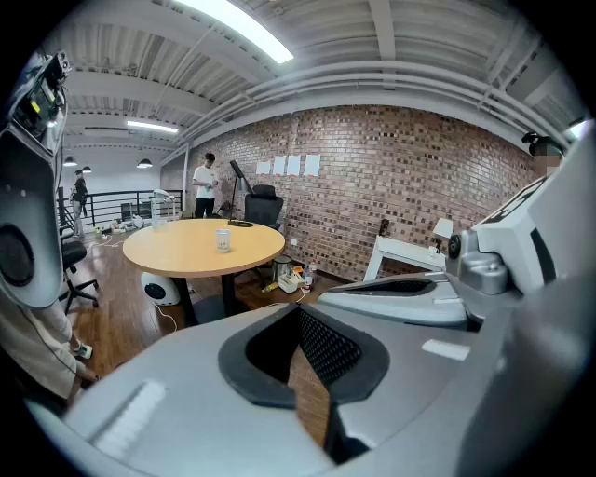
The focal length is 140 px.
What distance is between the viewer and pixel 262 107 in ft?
6.79

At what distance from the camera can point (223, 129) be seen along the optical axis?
8.756ft

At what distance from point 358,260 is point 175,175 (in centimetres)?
632.4

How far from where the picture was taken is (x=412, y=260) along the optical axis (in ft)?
3.04

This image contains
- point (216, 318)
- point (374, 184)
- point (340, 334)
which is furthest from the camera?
point (374, 184)

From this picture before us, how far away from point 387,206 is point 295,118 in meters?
1.88

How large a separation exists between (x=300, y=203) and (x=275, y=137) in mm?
1247

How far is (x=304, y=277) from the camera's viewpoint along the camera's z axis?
1.67 m

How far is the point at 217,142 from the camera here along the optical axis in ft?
9.38

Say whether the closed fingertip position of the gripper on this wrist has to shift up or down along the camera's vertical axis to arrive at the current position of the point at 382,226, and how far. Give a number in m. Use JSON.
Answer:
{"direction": "up", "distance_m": 0.166}

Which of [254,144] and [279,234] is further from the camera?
[254,144]

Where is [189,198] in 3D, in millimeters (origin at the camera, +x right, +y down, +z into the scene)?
(-3548, -1248, 3893)

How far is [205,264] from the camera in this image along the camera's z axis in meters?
0.48

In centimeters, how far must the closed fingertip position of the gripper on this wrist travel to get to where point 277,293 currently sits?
155.0

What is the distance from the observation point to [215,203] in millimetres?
3127

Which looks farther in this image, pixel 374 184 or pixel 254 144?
pixel 254 144

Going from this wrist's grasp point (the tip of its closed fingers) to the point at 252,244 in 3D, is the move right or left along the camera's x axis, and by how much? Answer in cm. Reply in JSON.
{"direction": "left", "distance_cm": 25.4}

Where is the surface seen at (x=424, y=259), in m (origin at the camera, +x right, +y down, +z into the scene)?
(1.069, 0.192, 0.937)

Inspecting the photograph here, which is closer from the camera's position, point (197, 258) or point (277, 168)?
point (197, 258)

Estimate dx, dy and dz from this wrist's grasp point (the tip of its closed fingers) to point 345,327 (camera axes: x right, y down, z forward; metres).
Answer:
(0.020, -0.001, -0.039)

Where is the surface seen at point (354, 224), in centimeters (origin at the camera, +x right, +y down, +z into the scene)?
(72.3, -14.8, 169.6)

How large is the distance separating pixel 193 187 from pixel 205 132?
5.590 feet

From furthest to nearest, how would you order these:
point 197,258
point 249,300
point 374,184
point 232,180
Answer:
point 232,180 → point 374,184 → point 249,300 → point 197,258

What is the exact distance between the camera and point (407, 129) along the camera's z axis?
3.844ft

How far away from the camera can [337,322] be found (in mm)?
77

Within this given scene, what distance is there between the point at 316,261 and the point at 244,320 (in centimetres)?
200.1

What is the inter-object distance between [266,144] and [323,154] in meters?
1.09
